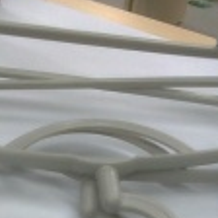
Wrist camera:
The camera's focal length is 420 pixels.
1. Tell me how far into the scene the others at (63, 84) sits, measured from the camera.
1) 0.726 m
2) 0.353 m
2)
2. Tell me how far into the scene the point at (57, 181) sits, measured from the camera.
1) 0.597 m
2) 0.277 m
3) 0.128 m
2)
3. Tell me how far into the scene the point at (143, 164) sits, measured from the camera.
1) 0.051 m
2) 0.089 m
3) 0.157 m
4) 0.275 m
4)
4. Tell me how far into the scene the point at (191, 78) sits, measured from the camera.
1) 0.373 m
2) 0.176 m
1)
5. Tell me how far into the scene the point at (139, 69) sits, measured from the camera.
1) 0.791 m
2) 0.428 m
2)
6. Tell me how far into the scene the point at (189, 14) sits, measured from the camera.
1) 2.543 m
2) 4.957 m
1)
